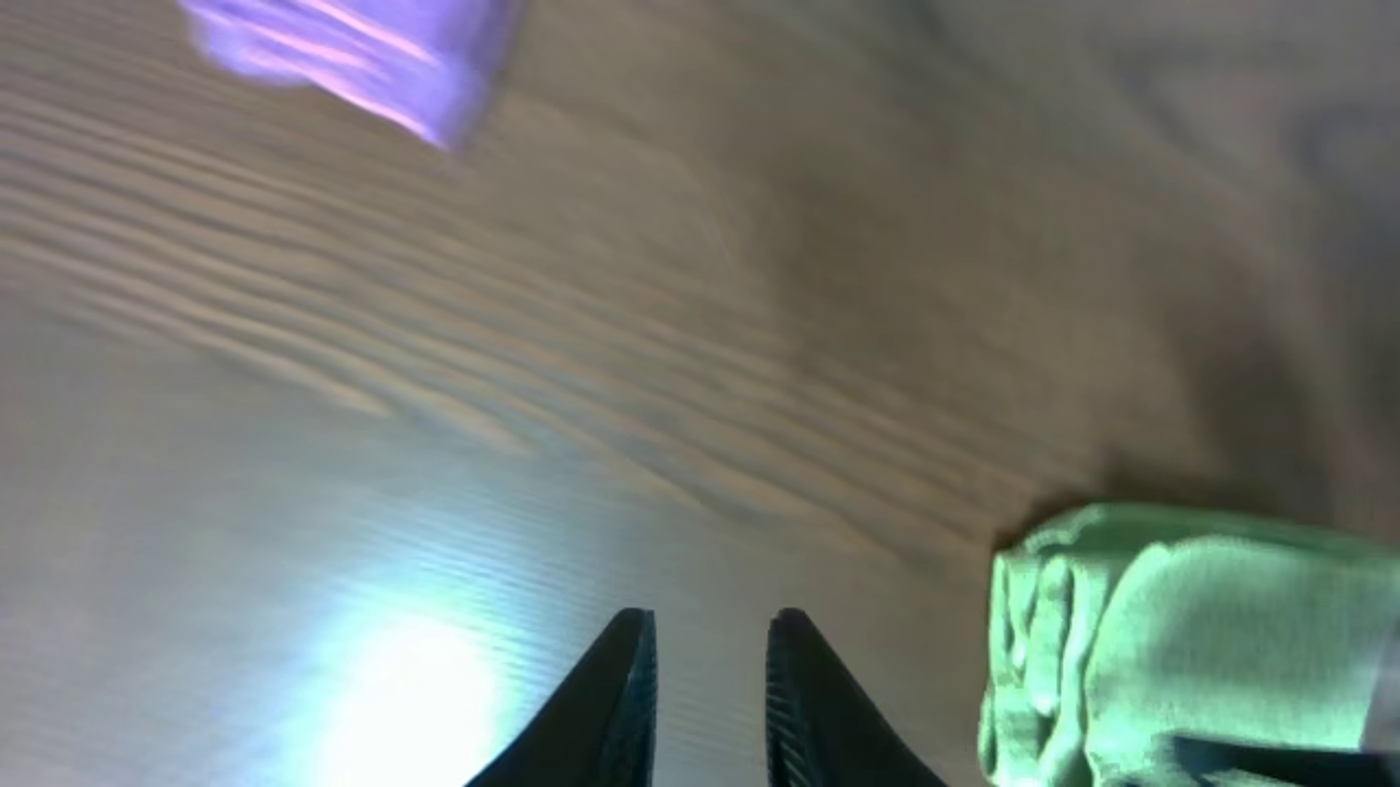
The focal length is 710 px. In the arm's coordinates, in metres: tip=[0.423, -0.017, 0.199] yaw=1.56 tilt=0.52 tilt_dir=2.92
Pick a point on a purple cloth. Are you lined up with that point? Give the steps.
Purple cloth: pixel (405, 55)
Going straight down, the gripper lands at: (644, 498)
Gap right in the picture ~ -0.098 m
Gap up in the picture ~ 0.175 m
Picture right, in the arm's axes = (cos(yaw), sin(yaw)) = (cos(1.56), sin(1.56)) = (0.011, 1.000)
Picture up, in the arm's axes = (-sin(yaw), cos(yaw)) = (-1.000, 0.011)
Move = gap right * picture right + gap up * picture up = -0.098 * (0.011, 1.000) + 0.175 * (-1.000, 0.011) = (-0.176, -0.096) m
Target = tip + move = (0.423, -0.017) + (-0.176, -0.096) = (0.247, -0.113) m
Length of the move = sqrt((-0.176)**2 + (-0.096)**2) = 0.200 m
Lined up (within 0.02 m)? 0.200 >= 0.02, so no
